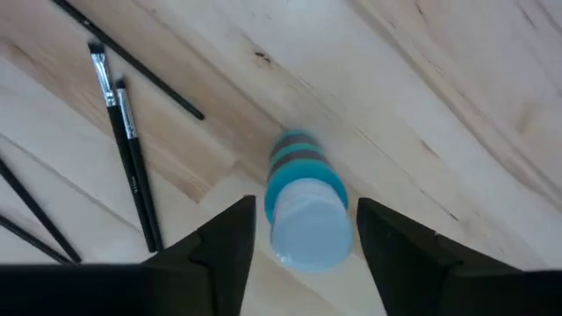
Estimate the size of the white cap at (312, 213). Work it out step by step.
Real span ≈ 3.1 cm
Edges: (312, 179), (312, 271)
Span in the image = 271 − 179 = 92 px
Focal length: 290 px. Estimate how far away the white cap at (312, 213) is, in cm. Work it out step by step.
Distance = focal length × real span ÷ span in the image = 290 × 3.1 ÷ 92 = 9.8 cm
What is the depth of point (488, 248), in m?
0.20
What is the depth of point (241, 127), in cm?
18.0
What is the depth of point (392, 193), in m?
0.19
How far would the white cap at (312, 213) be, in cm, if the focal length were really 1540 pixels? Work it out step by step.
Distance = focal length × real span ÷ span in the image = 1540 × 3.1 ÷ 92 = 51.9 cm
